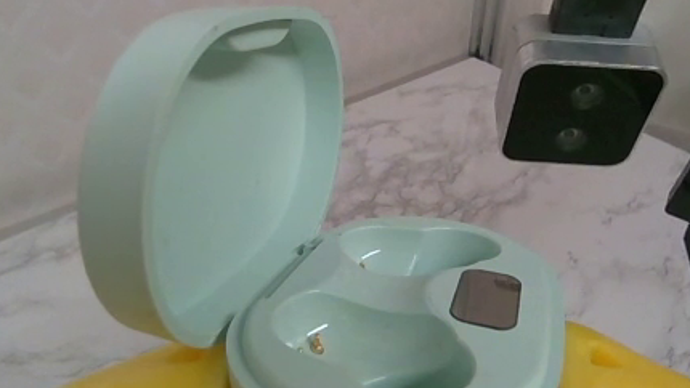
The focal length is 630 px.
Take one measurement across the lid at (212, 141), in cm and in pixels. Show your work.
Physical span ≈ 3.7 cm
Edges: (176, 341), (237, 9)
Span in the image = √((237 - 176)² + (341 - 9)²) = 338 px
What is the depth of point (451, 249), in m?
0.10
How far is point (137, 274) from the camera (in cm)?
6.0
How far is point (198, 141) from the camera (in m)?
0.08
